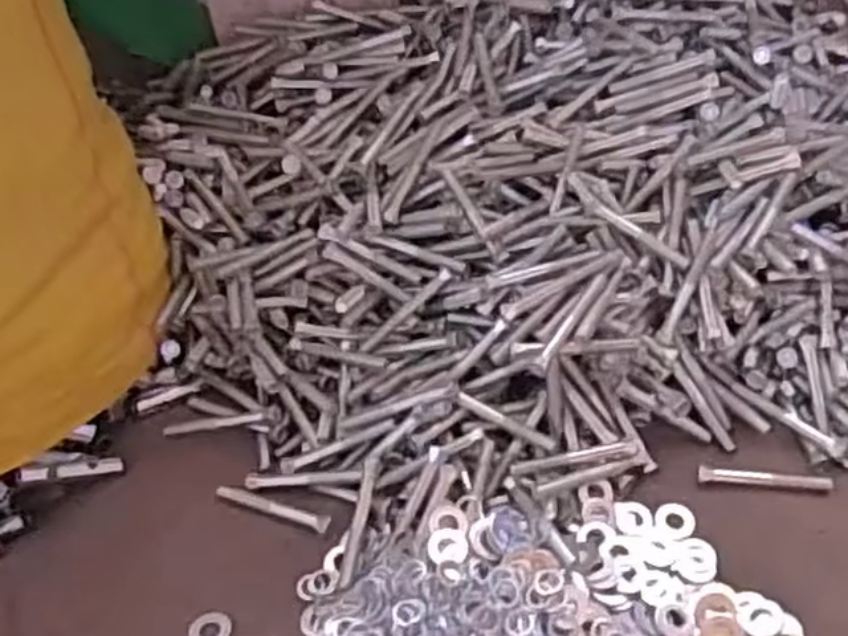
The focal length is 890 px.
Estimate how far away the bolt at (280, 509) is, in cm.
39.9
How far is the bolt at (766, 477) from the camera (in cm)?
39.6
